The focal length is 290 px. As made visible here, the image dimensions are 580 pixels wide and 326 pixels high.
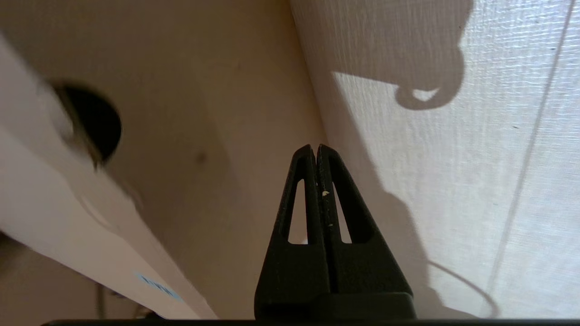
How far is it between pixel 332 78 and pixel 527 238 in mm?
213

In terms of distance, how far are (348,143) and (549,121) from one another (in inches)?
4.99

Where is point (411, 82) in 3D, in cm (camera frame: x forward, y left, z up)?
(17.8, -7.4, 5.0)

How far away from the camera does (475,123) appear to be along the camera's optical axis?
0.180 meters

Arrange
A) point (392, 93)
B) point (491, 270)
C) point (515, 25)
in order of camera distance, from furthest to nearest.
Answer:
point (491, 270) > point (392, 93) > point (515, 25)

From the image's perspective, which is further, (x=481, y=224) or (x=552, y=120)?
(x=481, y=224)

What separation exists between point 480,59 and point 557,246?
0.186 metres

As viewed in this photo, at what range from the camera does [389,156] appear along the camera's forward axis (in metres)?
0.231

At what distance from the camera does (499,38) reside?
141 mm

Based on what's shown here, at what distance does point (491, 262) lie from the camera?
0.288 meters

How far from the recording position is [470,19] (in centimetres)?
14.1

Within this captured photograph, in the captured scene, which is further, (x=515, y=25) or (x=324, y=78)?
(x=324, y=78)

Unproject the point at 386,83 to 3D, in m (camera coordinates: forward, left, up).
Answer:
(0.186, -0.061, 0.052)

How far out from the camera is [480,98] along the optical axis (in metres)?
0.166

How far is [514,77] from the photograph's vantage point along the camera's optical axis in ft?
0.496

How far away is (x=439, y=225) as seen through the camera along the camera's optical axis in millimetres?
275

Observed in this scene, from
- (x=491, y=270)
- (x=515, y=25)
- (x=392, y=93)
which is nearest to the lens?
(x=515, y=25)

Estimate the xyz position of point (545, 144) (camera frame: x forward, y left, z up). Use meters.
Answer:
(0.172, -0.152, 0.011)

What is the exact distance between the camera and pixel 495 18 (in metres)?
0.136

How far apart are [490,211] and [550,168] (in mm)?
63

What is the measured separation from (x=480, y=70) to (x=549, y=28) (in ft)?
0.102

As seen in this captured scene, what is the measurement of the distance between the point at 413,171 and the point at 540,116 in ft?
0.294

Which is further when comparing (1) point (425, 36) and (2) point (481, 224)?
(2) point (481, 224)
